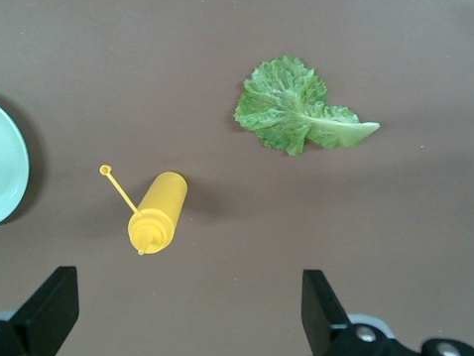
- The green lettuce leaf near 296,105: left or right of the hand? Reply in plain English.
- The side of the gripper that the green lettuce leaf near 296,105 is on is the right.
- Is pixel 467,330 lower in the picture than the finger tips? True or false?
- True.
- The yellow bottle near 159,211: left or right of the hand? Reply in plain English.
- The side of the gripper that the yellow bottle near 159,211 is on is the left.
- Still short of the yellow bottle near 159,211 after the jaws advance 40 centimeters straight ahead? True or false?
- False.
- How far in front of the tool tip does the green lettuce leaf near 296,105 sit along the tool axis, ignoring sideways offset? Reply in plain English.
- To be level with the green lettuce leaf near 296,105, the gripper must still advance 32.7 centimeters.
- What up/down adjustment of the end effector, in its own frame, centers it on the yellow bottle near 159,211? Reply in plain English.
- The up/down move of the end effector in its own frame that lines it up with the yellow bottle near 159,211 is 4.2 centimeters down.
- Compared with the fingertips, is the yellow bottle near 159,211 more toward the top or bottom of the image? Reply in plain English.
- The yellow bottle near 159,211 is nearer the top of the image than the fingertips.
